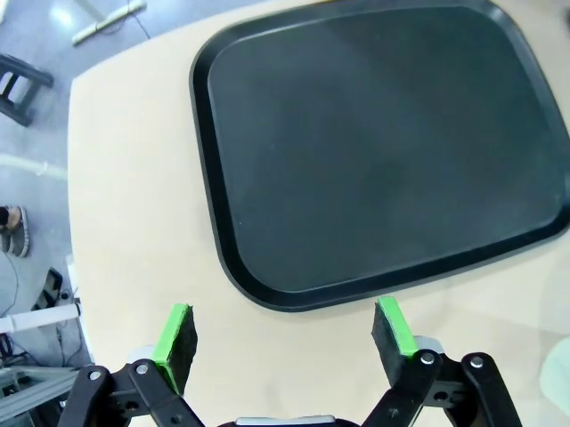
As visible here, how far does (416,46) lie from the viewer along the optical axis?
255mm

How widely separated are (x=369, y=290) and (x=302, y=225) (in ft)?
0.240

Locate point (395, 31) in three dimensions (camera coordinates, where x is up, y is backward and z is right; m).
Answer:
(0.180, -0.259, 0.107)

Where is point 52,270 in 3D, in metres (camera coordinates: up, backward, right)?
(-0.237, -1.206, -1.065)

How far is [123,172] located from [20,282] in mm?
1630

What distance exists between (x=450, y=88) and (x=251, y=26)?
0.644ft

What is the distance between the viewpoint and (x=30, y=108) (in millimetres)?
1386

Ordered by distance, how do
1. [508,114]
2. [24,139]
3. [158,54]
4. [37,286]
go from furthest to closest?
[24,139], [37,286], [158,54], [508,114]

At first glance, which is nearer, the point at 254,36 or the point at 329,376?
the point at 329,376

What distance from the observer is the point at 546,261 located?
0.225 m

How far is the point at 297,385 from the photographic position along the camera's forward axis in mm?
249

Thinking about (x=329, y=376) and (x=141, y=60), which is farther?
(x=141, y=60)

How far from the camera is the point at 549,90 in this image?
0.225 meters

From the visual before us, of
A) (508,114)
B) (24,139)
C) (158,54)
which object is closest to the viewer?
(508,114)

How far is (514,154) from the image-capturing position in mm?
235

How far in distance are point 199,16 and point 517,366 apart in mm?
1635

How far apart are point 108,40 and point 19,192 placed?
3.095 feet

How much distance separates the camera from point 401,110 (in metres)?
0.253

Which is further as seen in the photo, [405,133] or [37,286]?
[37,286]

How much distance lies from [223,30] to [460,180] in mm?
258

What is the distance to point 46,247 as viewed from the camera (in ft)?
4.095

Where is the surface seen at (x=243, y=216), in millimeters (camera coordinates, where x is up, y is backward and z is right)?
(2, -264, -33)

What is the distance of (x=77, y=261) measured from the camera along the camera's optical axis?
0.289 m
